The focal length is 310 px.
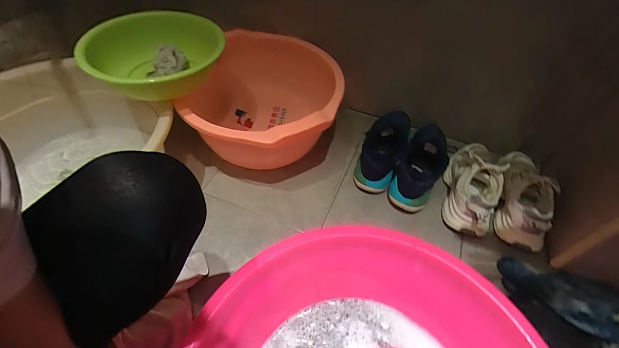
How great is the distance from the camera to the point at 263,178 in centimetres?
79.8

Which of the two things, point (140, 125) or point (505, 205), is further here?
point (140, 125)

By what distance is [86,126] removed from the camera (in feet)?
2.624

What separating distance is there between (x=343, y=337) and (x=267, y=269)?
0.643 ft

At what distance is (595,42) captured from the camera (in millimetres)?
612

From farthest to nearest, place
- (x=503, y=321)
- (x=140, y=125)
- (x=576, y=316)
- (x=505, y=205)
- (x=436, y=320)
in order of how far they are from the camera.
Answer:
(x=140, y=125), (x=505, y=205), (x=576, y=316), (x=436, y=320), (x=503, y=321)

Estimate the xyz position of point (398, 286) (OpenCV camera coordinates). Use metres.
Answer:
(0.158, 0.200, 0.541)

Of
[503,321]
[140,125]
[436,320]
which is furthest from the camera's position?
[140,125]

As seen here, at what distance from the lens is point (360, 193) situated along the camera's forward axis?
75.3cm

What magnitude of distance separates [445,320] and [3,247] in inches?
22.36

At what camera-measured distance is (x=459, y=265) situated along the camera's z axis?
0.476 meters

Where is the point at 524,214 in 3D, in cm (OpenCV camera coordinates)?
(45.6, 8.5, 65.0)

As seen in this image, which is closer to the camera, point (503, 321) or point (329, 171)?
point (503, 321)

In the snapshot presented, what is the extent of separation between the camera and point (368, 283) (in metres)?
0.552

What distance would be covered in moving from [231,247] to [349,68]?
1.619 feet

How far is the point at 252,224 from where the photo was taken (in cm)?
69.6

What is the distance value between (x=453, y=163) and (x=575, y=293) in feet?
1.180

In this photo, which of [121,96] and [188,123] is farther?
[121,96]

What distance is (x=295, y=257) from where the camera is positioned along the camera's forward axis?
49.1 cm

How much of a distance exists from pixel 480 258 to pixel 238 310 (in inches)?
20.64

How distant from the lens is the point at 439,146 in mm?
690

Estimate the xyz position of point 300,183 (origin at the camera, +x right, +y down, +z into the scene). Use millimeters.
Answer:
(-23, 24, 764)

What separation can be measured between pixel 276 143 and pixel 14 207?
0.430 meters
